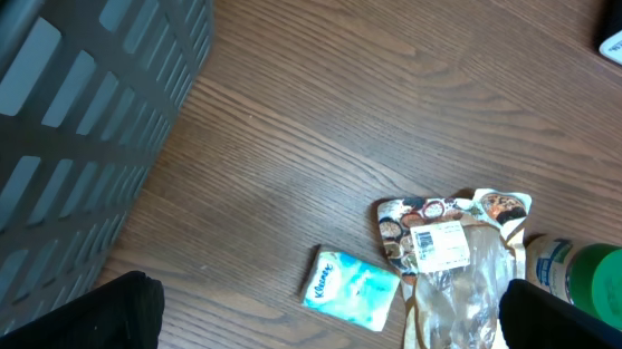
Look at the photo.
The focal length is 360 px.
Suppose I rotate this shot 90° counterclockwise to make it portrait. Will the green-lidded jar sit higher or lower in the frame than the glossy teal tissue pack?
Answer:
Higher.
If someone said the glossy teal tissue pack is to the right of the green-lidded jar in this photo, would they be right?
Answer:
No.
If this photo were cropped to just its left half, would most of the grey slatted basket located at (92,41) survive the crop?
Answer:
Yes.
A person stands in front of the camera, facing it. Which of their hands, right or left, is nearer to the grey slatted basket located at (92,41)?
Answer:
Right.
